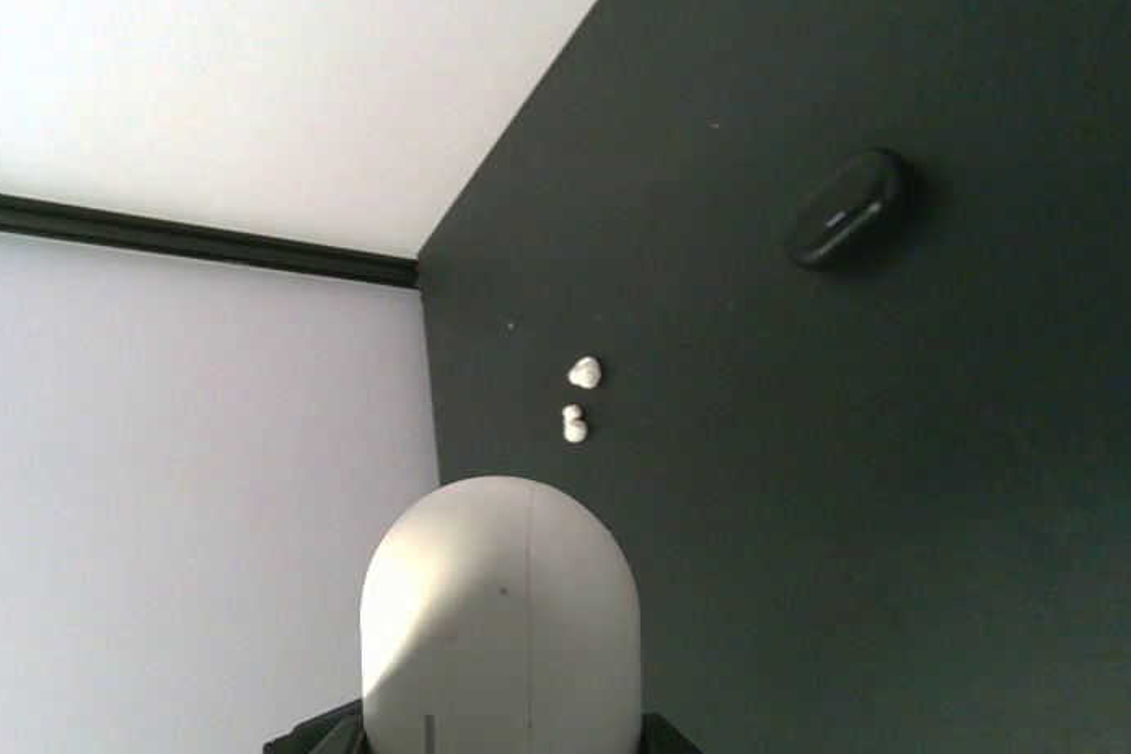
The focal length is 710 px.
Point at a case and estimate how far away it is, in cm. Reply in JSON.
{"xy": [846, 212], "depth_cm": 32.3}
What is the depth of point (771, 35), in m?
0.402
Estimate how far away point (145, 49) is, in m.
0.575
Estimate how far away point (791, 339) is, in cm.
37.1
